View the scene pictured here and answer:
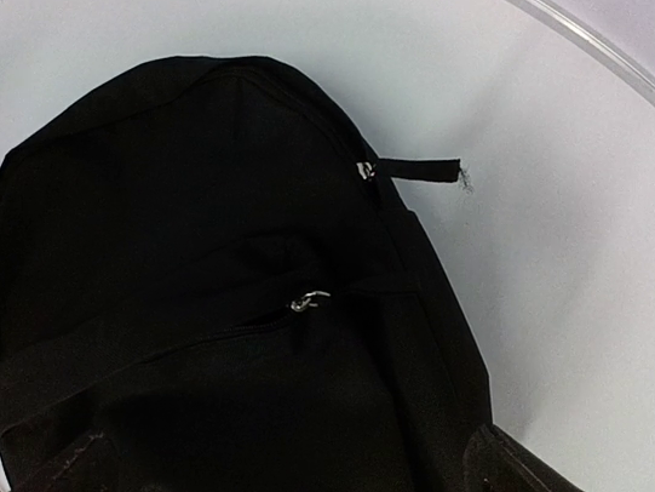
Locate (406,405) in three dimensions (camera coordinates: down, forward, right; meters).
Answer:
(0.071, 0.176, 0.036)

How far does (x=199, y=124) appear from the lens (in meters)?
0.257

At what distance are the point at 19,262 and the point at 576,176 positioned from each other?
43.2cm

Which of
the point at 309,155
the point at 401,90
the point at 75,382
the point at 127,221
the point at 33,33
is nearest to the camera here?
the point at 75,382

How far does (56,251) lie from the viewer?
0.839ft

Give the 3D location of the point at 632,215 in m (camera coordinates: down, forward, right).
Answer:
(-0.024, 0.277, 0.248)

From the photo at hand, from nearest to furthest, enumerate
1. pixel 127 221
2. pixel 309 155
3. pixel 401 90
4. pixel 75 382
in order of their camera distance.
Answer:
pixel 75 382, pixel 309 155, pixel 127 221, pixel 401 90

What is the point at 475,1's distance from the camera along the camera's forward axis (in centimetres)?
32.1

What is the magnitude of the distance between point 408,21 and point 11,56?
470 millimetres

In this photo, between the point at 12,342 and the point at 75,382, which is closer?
the point at 75,382

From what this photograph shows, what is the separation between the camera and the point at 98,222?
10.28 inches

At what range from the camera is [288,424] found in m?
0.181

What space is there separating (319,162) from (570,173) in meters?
0.209

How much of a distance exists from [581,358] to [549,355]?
0.029m

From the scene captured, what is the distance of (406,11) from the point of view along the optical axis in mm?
325

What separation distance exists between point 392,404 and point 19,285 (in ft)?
0.891

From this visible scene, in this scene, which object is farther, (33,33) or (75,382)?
(33,33)

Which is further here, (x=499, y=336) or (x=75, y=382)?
(x=499, y=336)

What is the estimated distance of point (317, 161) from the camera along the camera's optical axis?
21.6 cm

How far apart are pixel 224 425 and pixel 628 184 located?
0.341 m

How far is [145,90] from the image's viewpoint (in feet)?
0.884

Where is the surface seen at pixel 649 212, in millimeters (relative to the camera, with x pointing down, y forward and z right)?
(-27, 275, 267)

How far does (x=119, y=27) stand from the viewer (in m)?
0.359
